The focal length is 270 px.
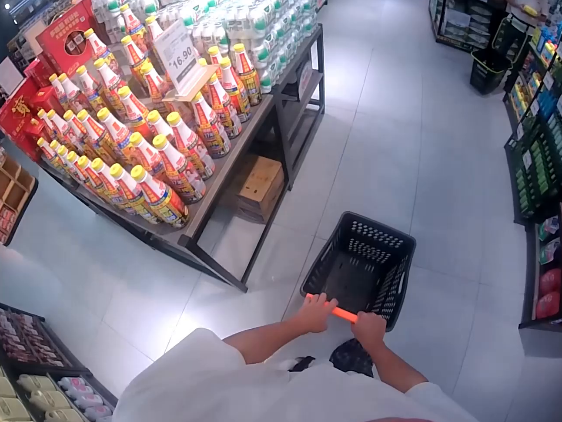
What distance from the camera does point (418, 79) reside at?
2117mm

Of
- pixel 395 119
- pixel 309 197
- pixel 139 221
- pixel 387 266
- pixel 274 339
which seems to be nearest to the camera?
pixel 274 339

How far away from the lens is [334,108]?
2.333 m

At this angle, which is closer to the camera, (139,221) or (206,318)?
(139,221)

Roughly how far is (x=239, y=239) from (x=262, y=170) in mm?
495

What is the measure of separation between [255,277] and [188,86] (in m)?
1.188

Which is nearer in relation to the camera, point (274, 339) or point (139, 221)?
point (274, 339)

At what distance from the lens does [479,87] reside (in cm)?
205.7

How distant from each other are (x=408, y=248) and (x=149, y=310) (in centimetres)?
161.7

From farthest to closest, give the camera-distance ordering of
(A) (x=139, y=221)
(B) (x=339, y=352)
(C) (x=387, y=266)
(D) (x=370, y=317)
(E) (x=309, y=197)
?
(E) (x=309, y=197), (C) (x=387, y=266), (B) (x=339, y=352), (A) (x=139, y=221), (D) (x=370, y=317)

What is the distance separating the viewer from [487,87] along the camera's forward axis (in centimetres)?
205.6

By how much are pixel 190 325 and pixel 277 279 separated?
665mm

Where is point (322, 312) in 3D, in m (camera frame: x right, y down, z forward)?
(0.107, 0.264, 0.662)

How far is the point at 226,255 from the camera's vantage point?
1825 millimetres

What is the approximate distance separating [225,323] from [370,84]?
7.803ft

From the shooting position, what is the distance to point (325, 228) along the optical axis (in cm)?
171.2

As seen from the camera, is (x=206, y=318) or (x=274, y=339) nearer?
(x=274, y=339)

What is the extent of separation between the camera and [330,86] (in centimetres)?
254.4

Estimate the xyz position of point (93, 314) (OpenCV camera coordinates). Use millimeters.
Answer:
(-1407, 810, 1562)

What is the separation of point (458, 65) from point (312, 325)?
3.236m

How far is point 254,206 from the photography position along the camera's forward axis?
1.553 m

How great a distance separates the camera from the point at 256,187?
1.526 meters

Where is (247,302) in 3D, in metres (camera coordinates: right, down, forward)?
(-0.208, 0.578, 1.622)
